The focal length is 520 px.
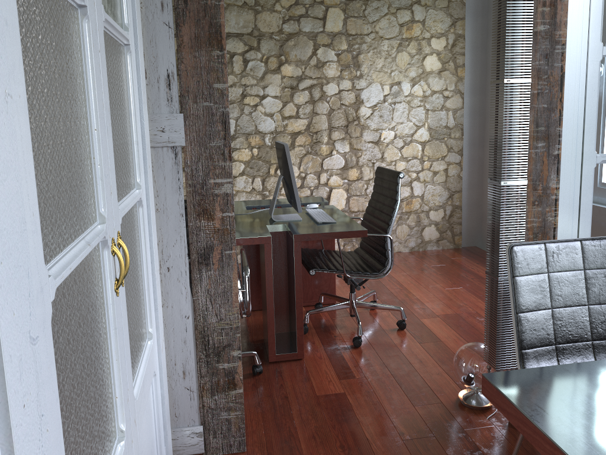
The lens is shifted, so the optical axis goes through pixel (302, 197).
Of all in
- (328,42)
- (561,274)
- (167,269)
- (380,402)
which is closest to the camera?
(561,274)

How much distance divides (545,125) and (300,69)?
305 centimetres

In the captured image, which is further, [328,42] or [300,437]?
[328,42]

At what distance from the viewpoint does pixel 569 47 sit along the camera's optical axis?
2.06m

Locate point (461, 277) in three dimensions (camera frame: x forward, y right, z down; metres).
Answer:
(4.40, 1.33, 0.67)

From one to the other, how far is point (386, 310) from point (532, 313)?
1977mm

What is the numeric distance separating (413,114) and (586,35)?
3.01 m

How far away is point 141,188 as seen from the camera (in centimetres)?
151

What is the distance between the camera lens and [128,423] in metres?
1.12

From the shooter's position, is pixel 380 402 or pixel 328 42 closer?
pixel 380 402

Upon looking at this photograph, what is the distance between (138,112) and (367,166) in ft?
12.2

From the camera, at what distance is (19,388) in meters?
0.52

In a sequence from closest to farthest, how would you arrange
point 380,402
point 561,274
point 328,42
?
point 561,274, point 380,402, point 328,42

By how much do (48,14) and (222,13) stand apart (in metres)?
1.21

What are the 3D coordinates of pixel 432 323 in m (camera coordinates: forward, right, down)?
(3.46, 0.86, 0.83)

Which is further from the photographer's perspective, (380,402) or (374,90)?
(374,90)

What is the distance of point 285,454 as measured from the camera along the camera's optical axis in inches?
85.1

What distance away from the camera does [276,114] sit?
4858 mm

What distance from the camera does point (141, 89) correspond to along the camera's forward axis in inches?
60.9

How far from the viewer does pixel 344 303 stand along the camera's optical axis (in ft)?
11.2

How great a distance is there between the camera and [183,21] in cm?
189

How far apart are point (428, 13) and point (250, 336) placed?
11.2ft

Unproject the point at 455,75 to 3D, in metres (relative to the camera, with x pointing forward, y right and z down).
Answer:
(5.08, 1.48, -1.19)
